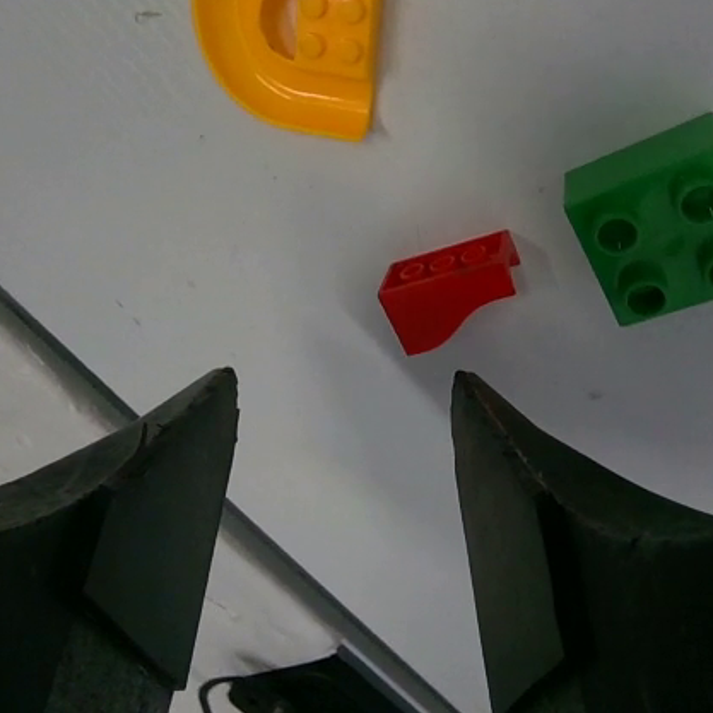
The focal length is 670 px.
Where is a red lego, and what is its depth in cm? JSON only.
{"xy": [447, 291], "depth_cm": 15.7}
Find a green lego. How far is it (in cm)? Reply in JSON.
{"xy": [669, 216], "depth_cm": 13.0}
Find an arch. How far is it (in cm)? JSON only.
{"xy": [298, 7], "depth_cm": 13.7}
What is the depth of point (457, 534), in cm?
22.4
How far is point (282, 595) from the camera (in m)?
0.263
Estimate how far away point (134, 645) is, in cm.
8.6
